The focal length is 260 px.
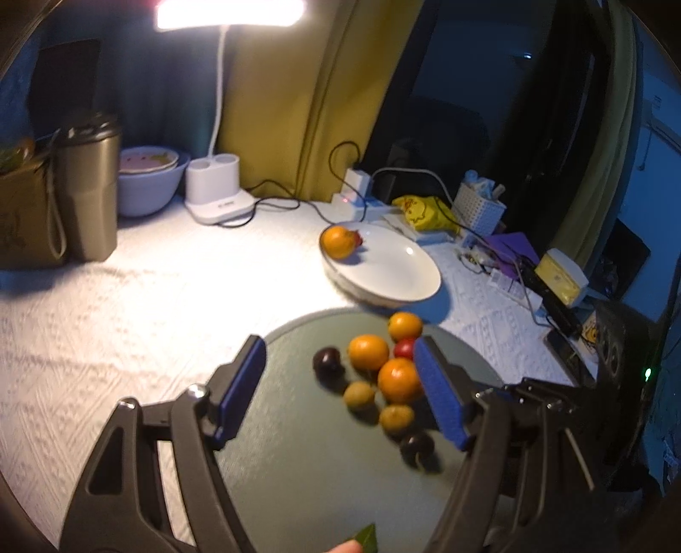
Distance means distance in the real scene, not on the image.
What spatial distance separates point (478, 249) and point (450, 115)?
373mm

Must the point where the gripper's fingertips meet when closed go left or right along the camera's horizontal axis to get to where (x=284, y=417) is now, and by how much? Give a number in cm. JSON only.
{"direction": "left", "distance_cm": 4.1}

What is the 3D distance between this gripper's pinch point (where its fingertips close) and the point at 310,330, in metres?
0.128

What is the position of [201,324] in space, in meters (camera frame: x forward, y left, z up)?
(0.218, 0.128, -0.046)

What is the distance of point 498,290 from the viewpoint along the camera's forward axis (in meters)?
0.427

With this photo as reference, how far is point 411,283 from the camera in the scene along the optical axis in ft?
1.186

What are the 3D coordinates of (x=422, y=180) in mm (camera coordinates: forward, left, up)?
(551, -193, 218)

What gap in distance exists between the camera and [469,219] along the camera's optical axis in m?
0.543

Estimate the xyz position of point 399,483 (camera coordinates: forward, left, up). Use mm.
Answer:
(150, -47, -161)

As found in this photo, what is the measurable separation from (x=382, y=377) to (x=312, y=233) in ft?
0.870

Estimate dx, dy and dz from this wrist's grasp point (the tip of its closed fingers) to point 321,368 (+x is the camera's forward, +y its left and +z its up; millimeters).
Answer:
(70, 13, -40)

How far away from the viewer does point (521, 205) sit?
36.89 inches

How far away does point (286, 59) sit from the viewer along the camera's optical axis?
280mm

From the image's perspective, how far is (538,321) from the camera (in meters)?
0.383

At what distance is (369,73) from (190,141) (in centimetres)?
30.7

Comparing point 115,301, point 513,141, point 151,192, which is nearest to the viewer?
point 115,301

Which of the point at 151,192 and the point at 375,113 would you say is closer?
the point at 151,192

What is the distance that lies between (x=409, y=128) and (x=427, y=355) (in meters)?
0.593

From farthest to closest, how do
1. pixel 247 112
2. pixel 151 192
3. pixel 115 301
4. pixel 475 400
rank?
1. pixel 247 112
2. pixel 151 192
3. pixel 115 301
4. pixel 475 400

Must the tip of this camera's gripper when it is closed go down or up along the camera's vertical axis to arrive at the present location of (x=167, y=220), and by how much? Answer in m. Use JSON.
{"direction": "up", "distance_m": 0.115}

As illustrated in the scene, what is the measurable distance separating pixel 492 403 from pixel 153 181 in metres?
0.386

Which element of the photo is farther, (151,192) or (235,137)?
(235,137)

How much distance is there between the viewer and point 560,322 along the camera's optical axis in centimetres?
38.3

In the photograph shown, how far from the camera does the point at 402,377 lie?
19.2 cm

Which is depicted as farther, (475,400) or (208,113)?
(208,113)

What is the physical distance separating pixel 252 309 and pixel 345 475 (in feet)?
0.584

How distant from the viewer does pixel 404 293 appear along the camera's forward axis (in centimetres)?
33.9
